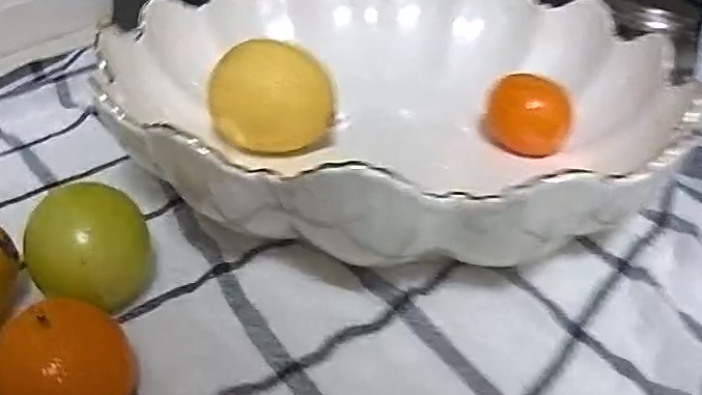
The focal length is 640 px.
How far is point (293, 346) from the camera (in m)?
0.222
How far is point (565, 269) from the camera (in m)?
0.246
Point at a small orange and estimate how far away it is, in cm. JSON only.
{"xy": [526, 114], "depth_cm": 28.5}
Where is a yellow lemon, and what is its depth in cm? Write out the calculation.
Location: (272, 96)
Edges: (206, 97), (335, 97)
Span in pixels = 335 - 206 = 129 px
Physical span: about 6.0 cm
Depth = focal length * physical span / span in pixels = 640 * 6.0 / 129 = 29.8 cm
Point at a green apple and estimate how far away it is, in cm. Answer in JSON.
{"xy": [88, 247], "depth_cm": 21.6}
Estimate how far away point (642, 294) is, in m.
0.230
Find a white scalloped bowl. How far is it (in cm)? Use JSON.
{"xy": [404, 216], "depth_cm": 18.8}
